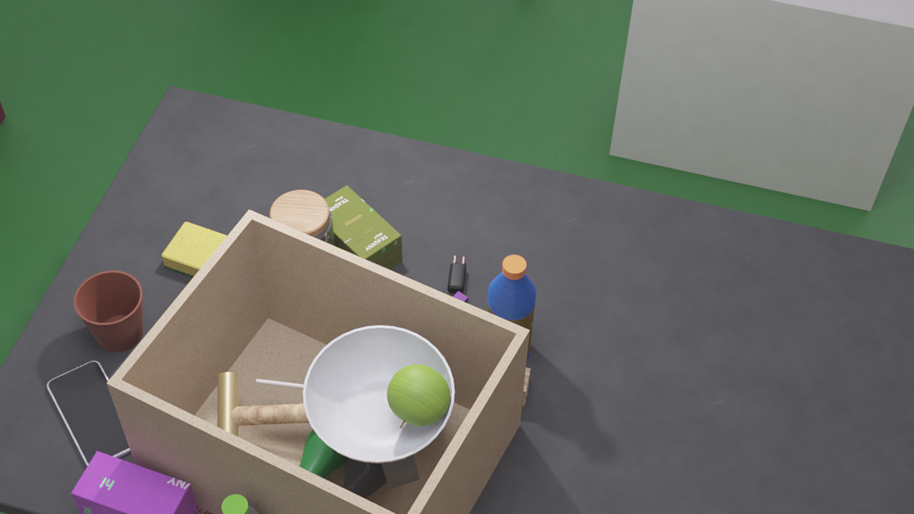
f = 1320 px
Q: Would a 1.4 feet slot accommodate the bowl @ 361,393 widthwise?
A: Yep
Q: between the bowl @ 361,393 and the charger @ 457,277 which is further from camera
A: The charger
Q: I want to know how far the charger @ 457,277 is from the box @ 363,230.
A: Around 0.5 feet
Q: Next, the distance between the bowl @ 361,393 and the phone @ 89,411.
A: Around 1.3 feet
